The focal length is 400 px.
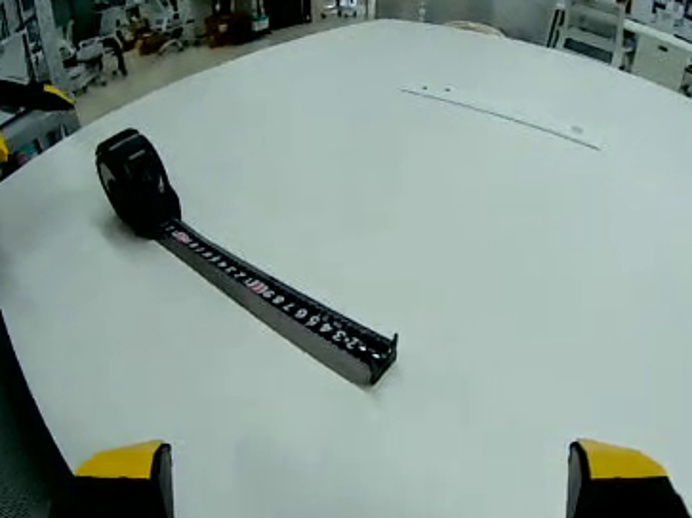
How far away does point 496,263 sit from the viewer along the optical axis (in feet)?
0.927

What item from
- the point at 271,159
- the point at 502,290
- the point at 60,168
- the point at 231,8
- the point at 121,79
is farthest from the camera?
the point at 231,8

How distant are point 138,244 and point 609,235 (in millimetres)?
414

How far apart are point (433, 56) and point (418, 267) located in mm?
614

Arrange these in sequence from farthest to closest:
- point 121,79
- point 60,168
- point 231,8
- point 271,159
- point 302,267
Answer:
point 231,8
point 121,79
point 60,168
point 271,159
point 302,267

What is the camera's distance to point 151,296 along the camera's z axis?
0.276m

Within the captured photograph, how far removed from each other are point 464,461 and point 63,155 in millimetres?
651

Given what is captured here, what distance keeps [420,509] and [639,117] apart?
0.685m

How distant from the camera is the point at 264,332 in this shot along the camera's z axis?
24.8 centimetres

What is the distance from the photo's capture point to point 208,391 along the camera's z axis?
217mm

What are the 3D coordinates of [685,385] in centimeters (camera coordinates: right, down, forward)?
(22.2, 8.5, 18.6)

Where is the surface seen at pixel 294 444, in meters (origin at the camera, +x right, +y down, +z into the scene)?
(-0.028, 0.096, 0.193)

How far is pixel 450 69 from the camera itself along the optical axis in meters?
0.644

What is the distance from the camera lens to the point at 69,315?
26.4 cm

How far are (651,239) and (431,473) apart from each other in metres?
0.294

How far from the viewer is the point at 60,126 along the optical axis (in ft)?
2.920

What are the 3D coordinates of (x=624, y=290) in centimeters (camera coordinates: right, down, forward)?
(21.0, 2.4, 25.2)

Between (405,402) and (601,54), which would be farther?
(601,54)

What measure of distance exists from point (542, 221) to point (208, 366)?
0.932 ft

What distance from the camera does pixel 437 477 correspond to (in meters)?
0.174

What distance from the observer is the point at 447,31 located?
3.093 feet

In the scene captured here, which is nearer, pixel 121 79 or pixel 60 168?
pixel 60 168

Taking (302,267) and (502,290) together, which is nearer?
(502,290)
